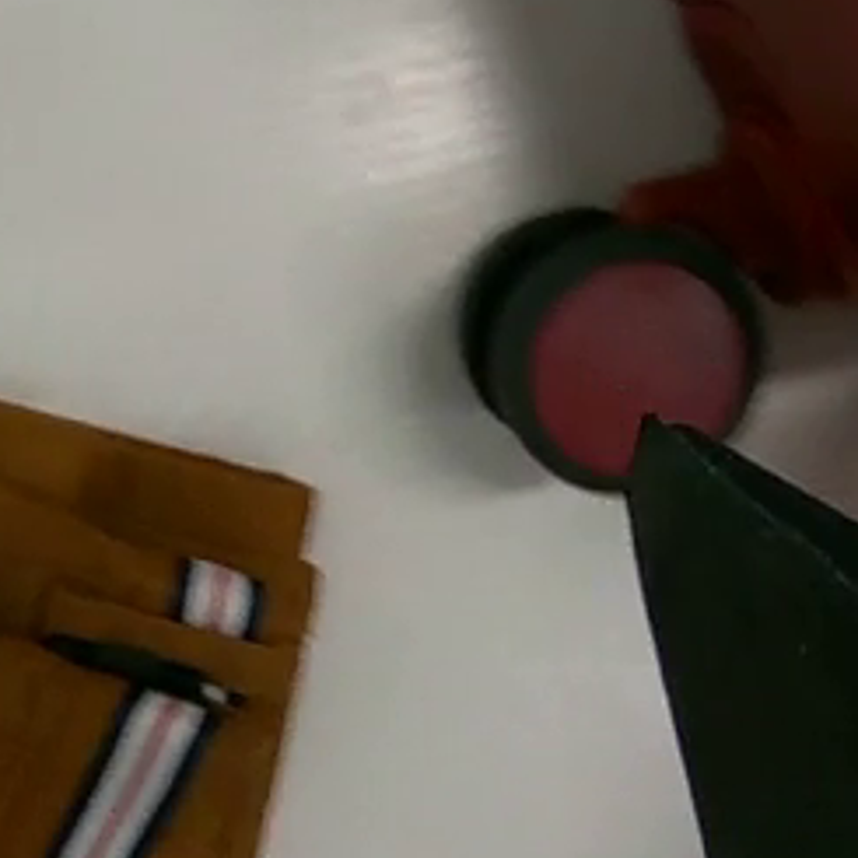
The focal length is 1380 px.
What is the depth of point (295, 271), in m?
0.311
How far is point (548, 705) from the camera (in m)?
0.320
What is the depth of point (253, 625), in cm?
28.4
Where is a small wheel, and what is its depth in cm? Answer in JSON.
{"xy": [618, 344], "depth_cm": 26.7}
